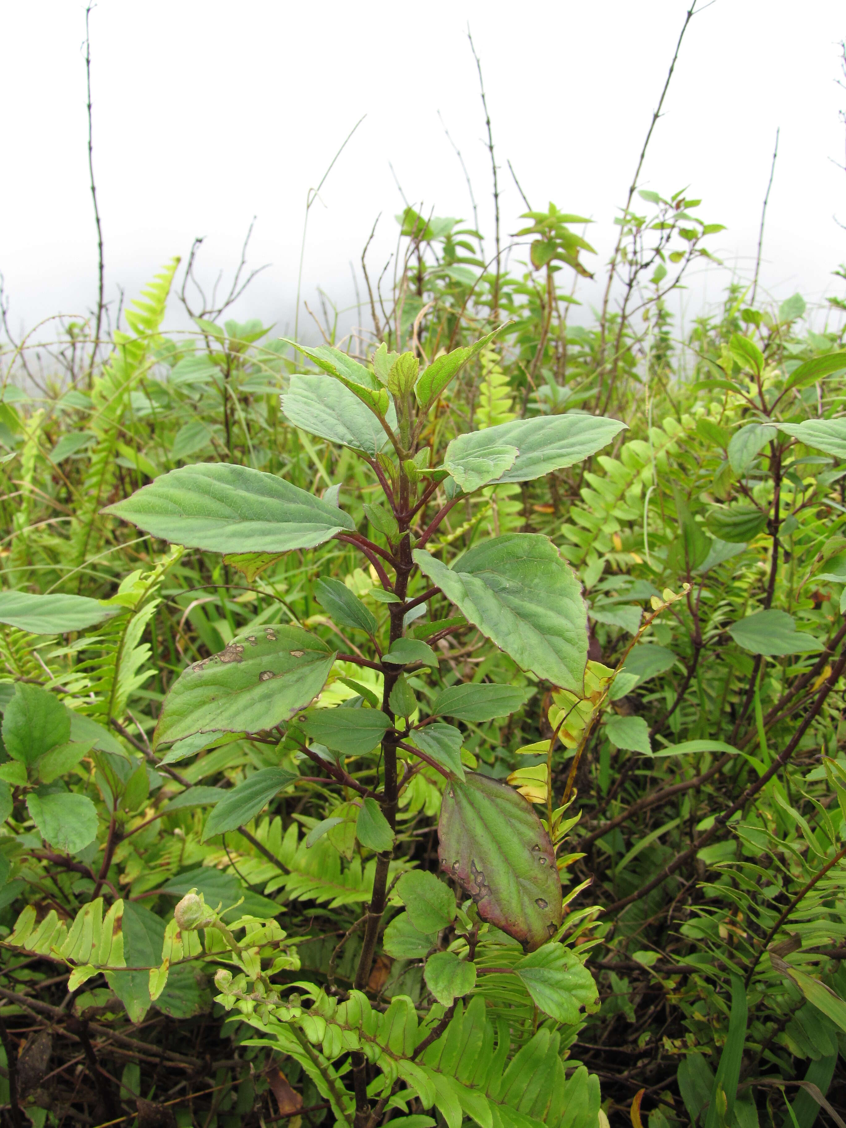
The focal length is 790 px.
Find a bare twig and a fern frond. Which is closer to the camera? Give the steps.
Bare twig: pixel (762, 218), depth ~ 70.8 cm
Fern frond: pixel (118, 400), depth ~ 53.2 cm
Comparison: 53.2 < 70.8
Closer to the camera: fern frond
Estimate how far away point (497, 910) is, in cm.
20.9
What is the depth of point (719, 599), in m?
0.375
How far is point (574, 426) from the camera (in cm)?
21.9
